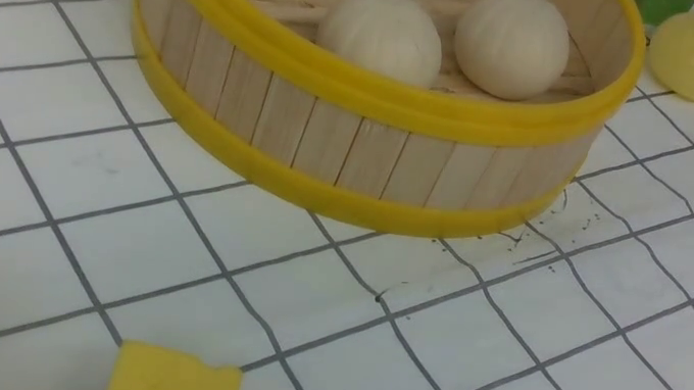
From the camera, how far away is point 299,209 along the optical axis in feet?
1.201

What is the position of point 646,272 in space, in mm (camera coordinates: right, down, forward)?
(137, 35, 422)

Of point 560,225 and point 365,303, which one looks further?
point 560,225

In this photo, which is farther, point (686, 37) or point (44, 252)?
point (686, 37)

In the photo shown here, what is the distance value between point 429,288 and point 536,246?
0.220 ft

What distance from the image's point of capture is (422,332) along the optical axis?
34.4 centimetres

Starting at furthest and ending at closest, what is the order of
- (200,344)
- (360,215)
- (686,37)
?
1. (686,37)
2. (360,215)
3. (200,344)

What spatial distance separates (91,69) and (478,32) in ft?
0.538

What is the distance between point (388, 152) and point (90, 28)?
5.84 inches

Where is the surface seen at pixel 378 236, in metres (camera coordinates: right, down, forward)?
(0.013, 0.017, 0.370)

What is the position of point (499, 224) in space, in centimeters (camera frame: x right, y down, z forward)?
(6.4, 1.2, 38.9)

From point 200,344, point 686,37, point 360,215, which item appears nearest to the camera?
point 200,344

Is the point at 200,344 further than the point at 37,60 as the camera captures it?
No

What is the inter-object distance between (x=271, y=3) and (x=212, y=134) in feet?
0.285

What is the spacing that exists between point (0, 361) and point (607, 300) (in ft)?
0.823

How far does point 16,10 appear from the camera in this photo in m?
0.391

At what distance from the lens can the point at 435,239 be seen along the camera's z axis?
0.381 meters

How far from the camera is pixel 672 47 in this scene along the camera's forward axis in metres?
0.519

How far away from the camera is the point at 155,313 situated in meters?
0.306

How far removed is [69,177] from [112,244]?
3.4cm

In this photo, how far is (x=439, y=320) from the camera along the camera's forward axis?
35.4 centimetres

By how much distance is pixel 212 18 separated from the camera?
0.343 metres

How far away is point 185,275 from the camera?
1.058 ft
